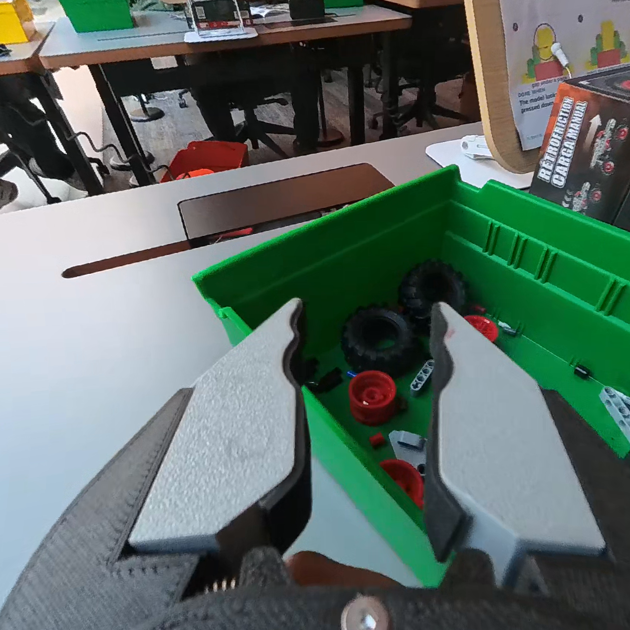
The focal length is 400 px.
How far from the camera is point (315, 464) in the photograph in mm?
243

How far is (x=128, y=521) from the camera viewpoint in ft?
0.223

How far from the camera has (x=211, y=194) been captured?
0.534 m

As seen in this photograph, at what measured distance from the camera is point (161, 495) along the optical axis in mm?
72

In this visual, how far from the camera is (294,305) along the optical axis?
12.8 centimetres

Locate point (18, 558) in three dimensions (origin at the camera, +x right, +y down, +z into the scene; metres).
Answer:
(-0.154, 0.130, 0.229)

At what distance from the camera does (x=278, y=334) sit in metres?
0.114

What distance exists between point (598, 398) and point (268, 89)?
7.349ft

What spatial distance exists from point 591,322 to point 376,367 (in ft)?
0.480

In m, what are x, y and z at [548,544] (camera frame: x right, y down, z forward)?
(0.036, 0.035, 0.055)

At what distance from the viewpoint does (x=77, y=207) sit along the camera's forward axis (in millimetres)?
535

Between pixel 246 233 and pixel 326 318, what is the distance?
213 millimetres

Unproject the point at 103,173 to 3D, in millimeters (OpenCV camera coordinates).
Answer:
(-1158, -784, 2531)

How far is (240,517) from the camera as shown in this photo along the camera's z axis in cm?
6.6

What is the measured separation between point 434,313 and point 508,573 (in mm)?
78

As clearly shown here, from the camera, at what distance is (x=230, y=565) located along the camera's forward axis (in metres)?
0.065
